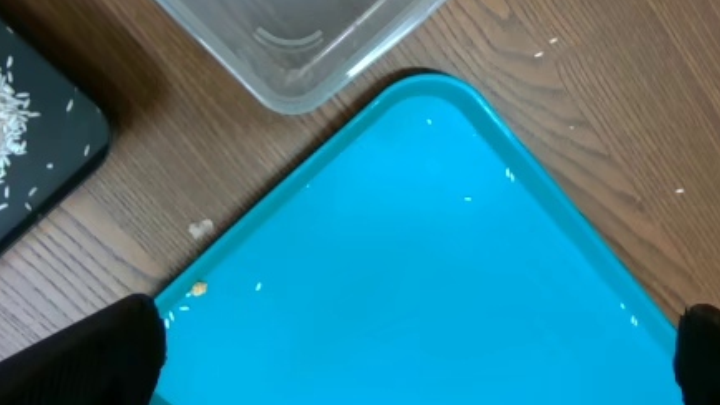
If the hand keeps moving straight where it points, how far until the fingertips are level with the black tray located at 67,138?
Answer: 20 centimeters
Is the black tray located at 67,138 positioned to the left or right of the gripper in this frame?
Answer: left
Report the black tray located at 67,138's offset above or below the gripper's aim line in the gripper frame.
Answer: down: 6 centimeters
